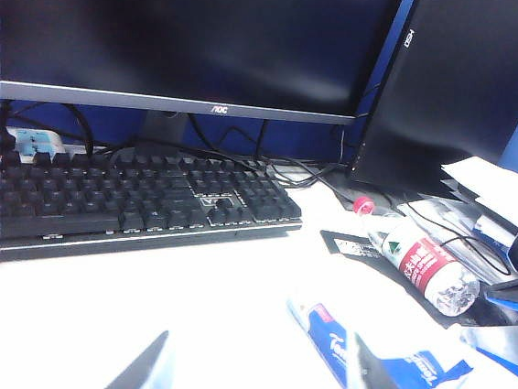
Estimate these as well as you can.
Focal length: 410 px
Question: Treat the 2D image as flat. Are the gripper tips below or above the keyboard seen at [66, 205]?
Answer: below

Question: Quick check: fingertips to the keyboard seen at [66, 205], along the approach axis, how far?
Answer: 10.9 in

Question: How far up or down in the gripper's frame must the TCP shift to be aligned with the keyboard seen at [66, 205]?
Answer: 5.9 in down

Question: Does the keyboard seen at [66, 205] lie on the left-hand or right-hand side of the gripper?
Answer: left

